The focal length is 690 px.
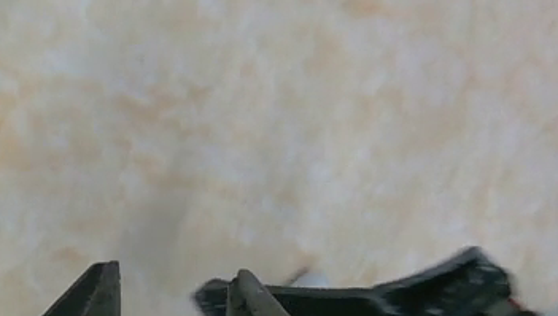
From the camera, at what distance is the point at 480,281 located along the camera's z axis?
9.76 inches

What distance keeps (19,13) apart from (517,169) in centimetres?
52.0

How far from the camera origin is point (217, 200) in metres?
0.432

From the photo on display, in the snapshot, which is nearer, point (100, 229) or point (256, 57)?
point (100, 229)

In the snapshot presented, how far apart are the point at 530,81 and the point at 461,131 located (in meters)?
0.136

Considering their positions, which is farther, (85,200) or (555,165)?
(555,165)

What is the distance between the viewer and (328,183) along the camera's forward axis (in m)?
0.508

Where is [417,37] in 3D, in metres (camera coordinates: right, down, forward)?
(0.109, -0.097, 0.588)

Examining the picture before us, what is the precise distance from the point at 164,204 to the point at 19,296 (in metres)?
0.104

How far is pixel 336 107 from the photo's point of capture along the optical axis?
515 millimetres

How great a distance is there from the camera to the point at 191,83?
0.420 metres

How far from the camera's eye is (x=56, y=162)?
35.2 centimetres

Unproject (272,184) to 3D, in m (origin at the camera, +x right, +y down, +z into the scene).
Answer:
(-0.006, 0.019, 0.467)

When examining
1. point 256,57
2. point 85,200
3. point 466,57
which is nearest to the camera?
point 85,200

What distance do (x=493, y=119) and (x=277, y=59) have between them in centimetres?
28.6

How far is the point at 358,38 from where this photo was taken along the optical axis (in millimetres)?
534

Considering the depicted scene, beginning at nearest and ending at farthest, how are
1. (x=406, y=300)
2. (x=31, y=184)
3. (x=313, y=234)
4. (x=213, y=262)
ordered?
1. (x=406, y=300)
2. (x=31, y=184)
3. (x=213, y=262)
4. (x=313, y=234)

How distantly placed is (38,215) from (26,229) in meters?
0.010

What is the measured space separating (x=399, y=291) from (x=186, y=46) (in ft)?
0.723

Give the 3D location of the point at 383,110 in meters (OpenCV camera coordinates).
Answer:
(0.079, -0.036, 0.557)

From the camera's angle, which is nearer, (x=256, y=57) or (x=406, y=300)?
(x=406, y=300)

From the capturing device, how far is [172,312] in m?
0.405

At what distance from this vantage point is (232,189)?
1.449ft
